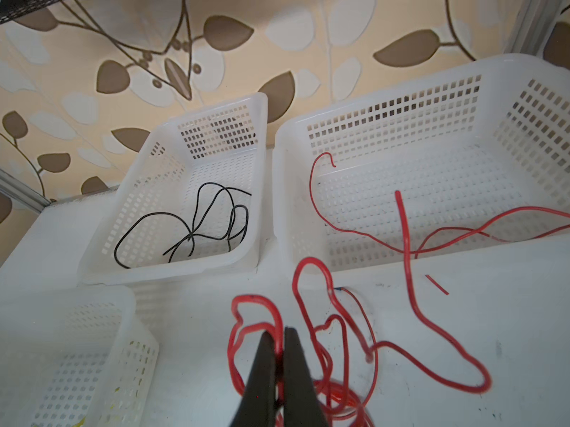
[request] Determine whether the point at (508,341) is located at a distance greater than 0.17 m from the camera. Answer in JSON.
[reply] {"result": true}
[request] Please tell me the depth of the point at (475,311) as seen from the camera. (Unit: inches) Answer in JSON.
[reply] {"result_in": 10.5}
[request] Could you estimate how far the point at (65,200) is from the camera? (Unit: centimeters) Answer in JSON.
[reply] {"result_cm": 68.7}
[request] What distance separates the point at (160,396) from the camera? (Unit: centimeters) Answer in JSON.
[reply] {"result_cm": 30.3}
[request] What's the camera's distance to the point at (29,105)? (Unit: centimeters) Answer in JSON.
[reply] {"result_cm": 48.3}
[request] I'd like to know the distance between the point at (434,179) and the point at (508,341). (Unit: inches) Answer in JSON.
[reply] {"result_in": 8.1}
